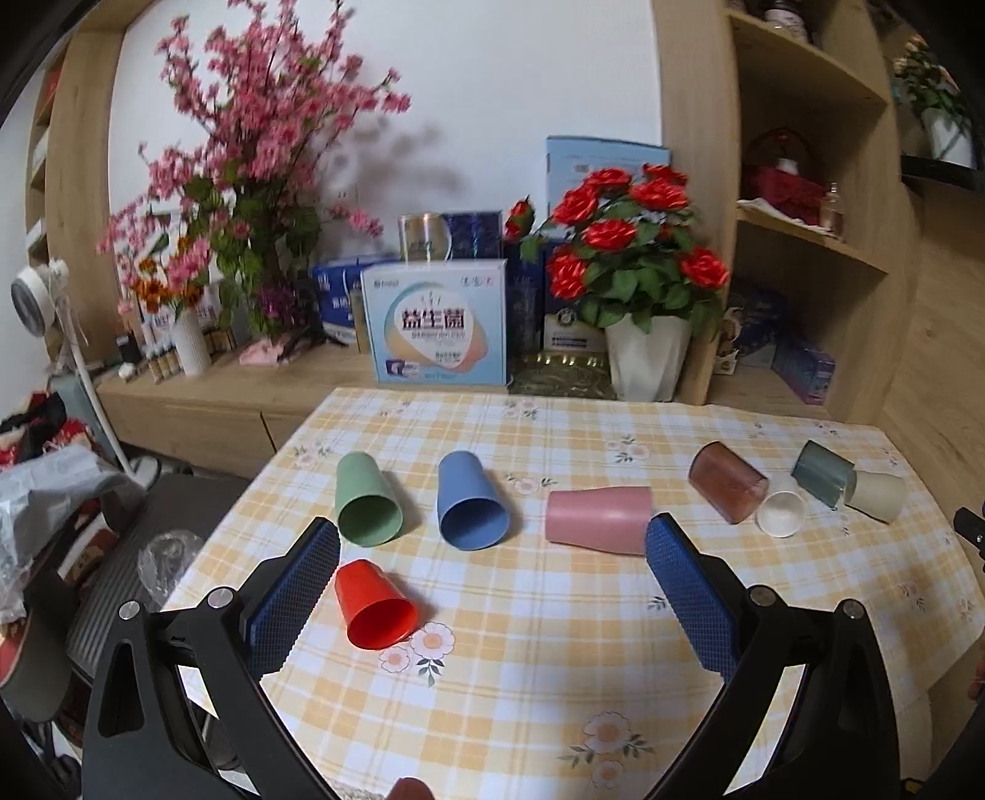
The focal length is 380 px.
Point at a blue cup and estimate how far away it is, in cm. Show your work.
Location: (473, 517)
Edges: (441, 461), (487, 547)
Size in pixels = sqrt((487 - 441)**2 + (547 - 461)**2) = 98 px
Physical size ~ 10.7 cm
Distance = focal length * physical size / size in pixels = 380 * 10.7 / 98 = 41.5 cm
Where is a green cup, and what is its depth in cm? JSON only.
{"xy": [367, 509], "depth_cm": 40.8}
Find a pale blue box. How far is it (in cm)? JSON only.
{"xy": [436, 320], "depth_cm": 68.2}
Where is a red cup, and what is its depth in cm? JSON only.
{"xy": [381, 618], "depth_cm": 29.2}
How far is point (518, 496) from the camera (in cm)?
44.2
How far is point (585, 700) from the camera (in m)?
0.230
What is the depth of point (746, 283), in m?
0.757
